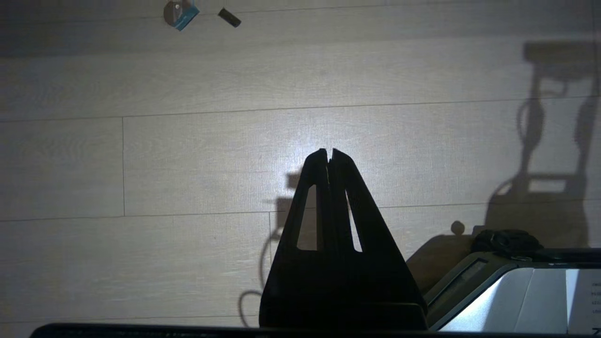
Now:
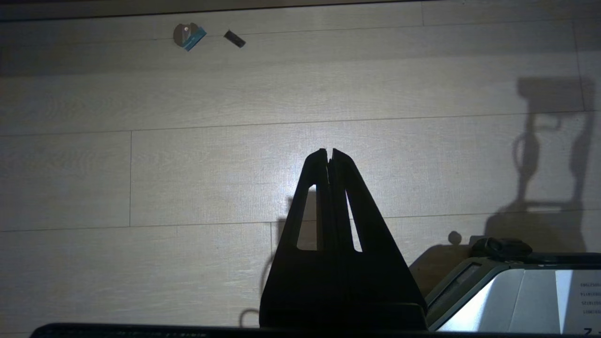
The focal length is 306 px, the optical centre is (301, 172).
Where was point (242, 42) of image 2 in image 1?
[237, 21]
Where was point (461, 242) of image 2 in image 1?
[464, 232]
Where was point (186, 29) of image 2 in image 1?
[177, 6]
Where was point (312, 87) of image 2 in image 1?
[311, 70]
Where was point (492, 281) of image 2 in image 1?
[499, 280]
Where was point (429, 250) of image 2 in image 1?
[431, 240]
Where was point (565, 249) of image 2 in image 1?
[569, 240]
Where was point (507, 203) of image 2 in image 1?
[512, 192]
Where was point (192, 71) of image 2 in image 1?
[185, 52]
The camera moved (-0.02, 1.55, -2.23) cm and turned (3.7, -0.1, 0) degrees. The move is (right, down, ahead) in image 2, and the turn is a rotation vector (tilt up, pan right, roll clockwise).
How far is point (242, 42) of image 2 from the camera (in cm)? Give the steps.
Match in image 1: (237, 21)
Lens distortion: small
Without the rotation = (237, 21) rotated by (-3.7, 0.1, 0) degrees = (239, 45)
Shift in x = 239 - 242 = -3 px, too small to triangulate
Depth ≈ 64.6 cm
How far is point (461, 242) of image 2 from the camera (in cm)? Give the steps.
Match in image 1: (464, 232)
Lens distortion: small
Without the rotation = (464, 232) rotated by (-3.7, 0.1, 0) degrees = (467, 253)
Shift in y = 253 - 242 = 11 px
Pixels from centre = 253 - 172 = 81 px
Depth = (focal length * move down - pixels from centre * move ahead) / shift = (306 * 1.55 - 81 * (-2.23)) / 11 = (474.3 - (-180.63)) / 11 = 654.93 / 11 = 59.5 cm
